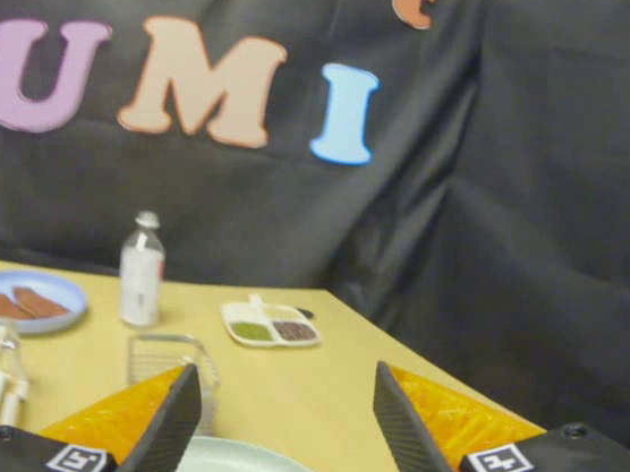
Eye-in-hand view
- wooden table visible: Yes.
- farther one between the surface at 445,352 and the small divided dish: The surface at 445,352.
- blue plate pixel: 24,300
